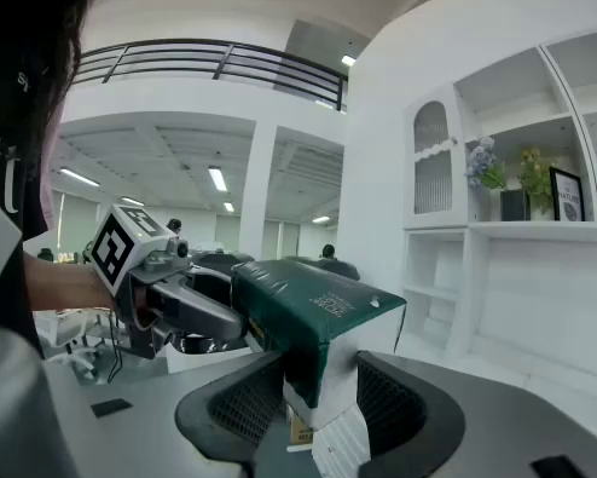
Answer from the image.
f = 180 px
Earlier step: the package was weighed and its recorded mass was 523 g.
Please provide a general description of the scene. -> The photo shows a bright indoor space with white walls, ceiling lights and a black railing along an upper level. White shelving with flowers and a framed picture stands on the right, while gripper equipment and a green and white package occupy the foreground. A person's arm is visible on the left, and other people can be seen in the background.
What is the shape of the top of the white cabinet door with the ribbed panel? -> The panel in the cabinet door has a rounded, arched top.
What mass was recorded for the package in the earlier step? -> The recorded mass was 523 g.
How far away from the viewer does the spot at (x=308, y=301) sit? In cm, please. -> Roughly 11.1 cm from the viewpoint.
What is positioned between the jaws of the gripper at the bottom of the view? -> A package with a dark green top and a white lower part is between the jaws.
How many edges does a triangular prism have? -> Nine edges
